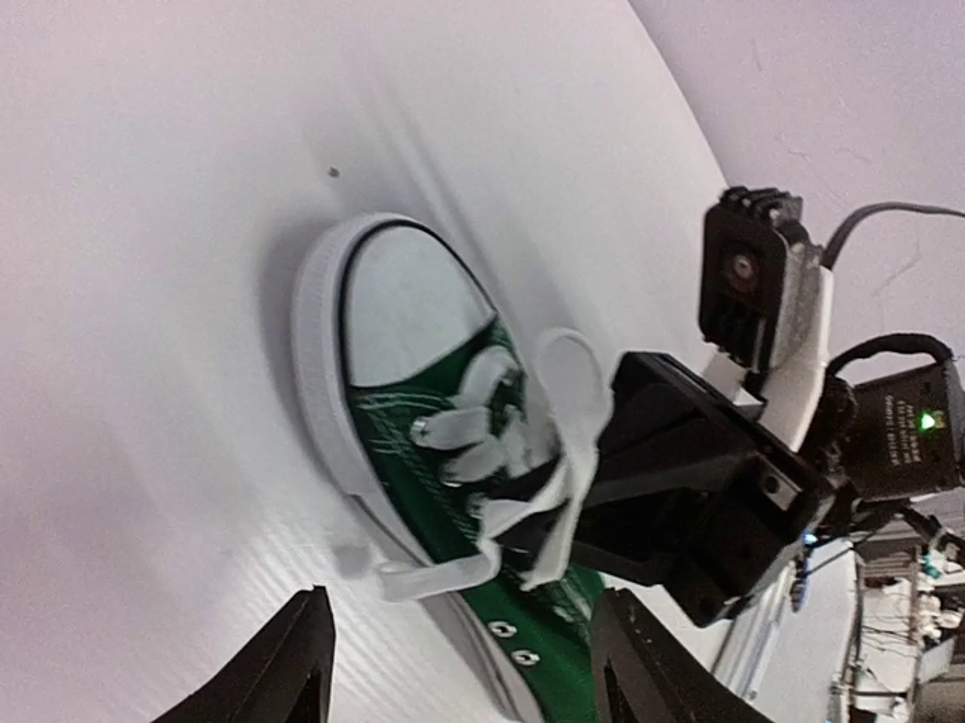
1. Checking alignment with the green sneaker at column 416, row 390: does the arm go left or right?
left
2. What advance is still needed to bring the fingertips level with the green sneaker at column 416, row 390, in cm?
7.7
